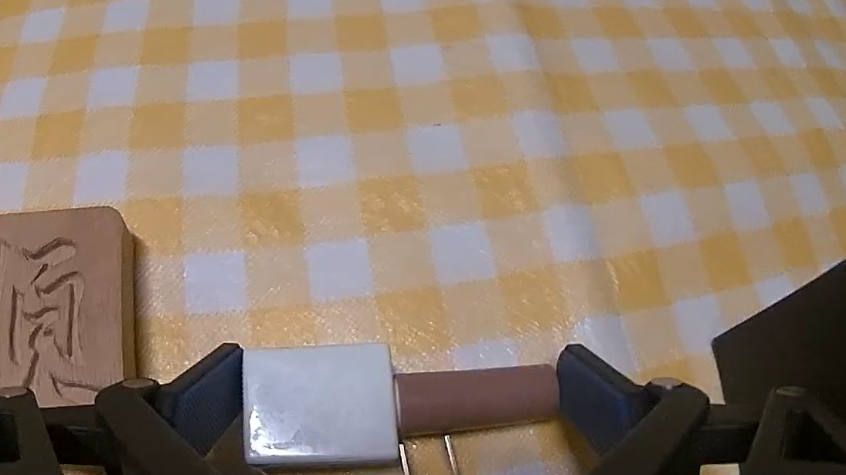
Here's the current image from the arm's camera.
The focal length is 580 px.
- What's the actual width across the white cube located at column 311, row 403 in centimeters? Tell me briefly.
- Around 3.7 centimetres, I'd say.
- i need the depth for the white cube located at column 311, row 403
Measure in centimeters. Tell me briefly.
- About 13.5 centimetres.
